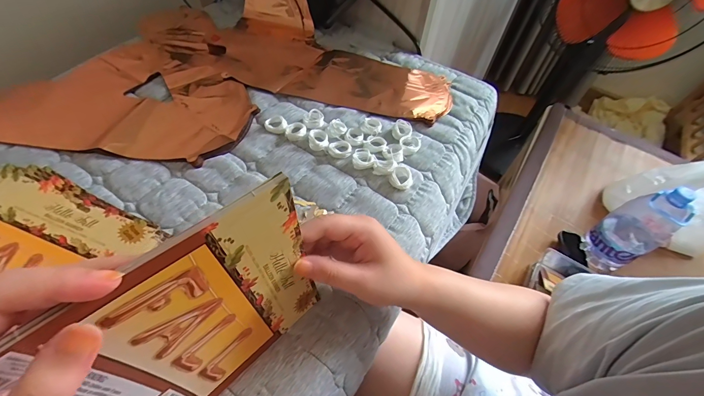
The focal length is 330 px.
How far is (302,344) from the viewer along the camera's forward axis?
31.9 cm

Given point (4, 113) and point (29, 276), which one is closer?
point (29, 276)

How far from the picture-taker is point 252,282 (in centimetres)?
23.7

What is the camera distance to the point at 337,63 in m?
0.556

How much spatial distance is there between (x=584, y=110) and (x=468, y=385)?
69.35 inches

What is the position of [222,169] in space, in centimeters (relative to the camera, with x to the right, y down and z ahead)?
(-16.8, -3.6, 42.4)

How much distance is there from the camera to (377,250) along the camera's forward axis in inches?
10.77

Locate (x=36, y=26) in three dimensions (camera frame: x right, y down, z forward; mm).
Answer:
(-611, -332, 637)

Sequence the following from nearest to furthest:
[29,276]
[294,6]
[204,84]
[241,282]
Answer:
[29,276], [241,282], [204,84], [294,6]

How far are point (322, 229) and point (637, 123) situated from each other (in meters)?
2.249

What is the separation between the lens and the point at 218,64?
1.747ft

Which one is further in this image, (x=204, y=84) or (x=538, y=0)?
(x=538, y=0)

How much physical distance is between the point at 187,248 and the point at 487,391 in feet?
1.530

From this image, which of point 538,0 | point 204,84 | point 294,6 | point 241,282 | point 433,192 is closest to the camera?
point 241,282

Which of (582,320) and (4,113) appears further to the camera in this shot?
(4,113)

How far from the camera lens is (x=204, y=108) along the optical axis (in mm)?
477

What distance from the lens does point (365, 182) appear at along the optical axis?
42.9 cm

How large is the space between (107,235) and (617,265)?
37.61 inches

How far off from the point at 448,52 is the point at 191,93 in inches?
24.11

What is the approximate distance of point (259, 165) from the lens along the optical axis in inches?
17.08

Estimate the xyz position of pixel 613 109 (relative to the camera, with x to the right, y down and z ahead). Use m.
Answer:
(1.318, -0.447, 1.658)

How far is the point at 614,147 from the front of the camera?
102.8 cm

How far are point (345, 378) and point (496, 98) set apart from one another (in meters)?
0.480
